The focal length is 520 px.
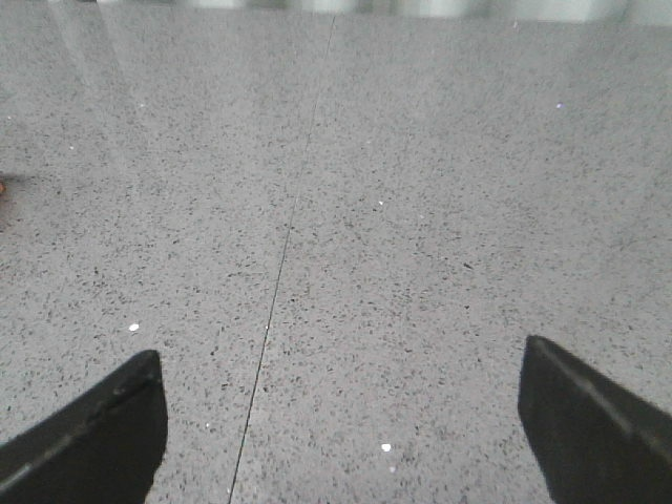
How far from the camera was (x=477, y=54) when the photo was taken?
529 mm

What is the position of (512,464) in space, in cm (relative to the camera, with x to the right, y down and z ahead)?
(8.9, 11.1, 25.8)

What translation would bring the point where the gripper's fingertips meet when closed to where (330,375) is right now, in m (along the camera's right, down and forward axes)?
(-0.004, 0.044, 0.173)

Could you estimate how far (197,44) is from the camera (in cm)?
54.1

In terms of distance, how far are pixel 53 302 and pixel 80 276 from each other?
23 millimetres

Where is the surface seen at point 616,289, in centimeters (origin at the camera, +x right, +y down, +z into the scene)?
(18.0, 3.1, 33.0)

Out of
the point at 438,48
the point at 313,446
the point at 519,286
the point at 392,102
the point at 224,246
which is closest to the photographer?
the point at 313,446

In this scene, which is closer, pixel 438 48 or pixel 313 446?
pixel 313 446

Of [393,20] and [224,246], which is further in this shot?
[393,20]

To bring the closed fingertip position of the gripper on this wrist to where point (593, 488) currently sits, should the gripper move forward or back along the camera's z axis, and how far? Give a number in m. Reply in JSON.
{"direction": "back", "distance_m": 0.030}

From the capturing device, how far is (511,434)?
26.8 centimetres

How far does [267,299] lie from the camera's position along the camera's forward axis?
0.323 metres

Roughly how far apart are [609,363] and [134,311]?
0.279m

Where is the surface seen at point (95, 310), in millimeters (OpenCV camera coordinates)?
(-145, 43, 319)

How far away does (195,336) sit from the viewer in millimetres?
306

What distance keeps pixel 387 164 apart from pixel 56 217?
9.80 inches

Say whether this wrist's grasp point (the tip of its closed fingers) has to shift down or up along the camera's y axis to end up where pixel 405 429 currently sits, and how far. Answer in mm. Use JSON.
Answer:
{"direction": "down", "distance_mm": 67}

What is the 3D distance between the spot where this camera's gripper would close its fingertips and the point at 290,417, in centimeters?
17.0

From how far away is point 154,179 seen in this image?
400 mm

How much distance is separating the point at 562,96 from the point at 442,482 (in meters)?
0.371

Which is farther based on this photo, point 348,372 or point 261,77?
point 261,77

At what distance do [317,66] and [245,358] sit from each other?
1.064 feet

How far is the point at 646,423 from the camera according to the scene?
7.8cm

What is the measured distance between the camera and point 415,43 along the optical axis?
0.544m

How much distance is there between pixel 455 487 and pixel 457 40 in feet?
1.479

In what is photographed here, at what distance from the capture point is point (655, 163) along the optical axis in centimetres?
41.3

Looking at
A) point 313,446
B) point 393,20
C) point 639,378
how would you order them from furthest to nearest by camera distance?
point 393,20 > point 639,378 > point 313,446
